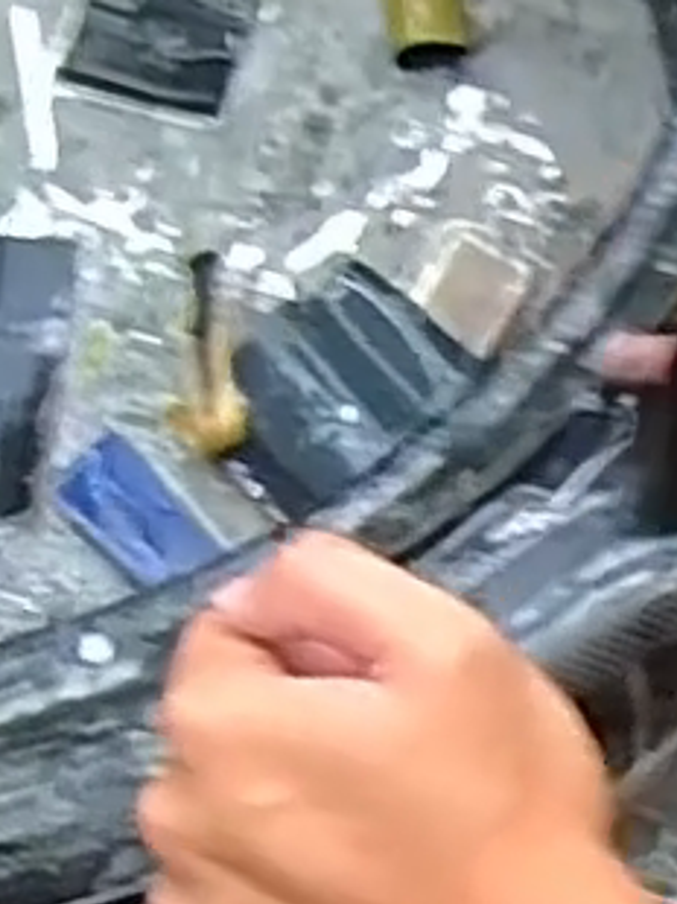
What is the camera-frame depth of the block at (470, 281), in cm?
67.8
